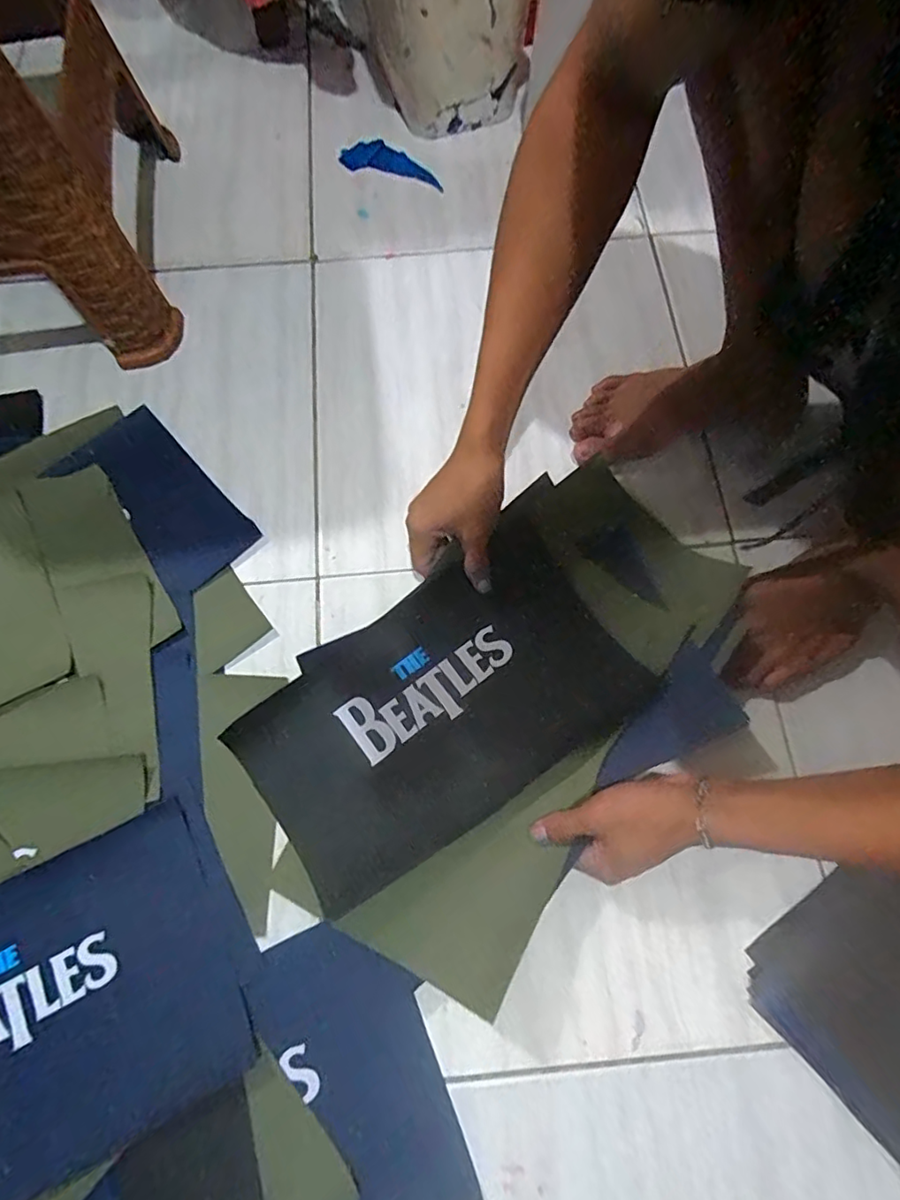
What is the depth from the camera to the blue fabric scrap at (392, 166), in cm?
71.9
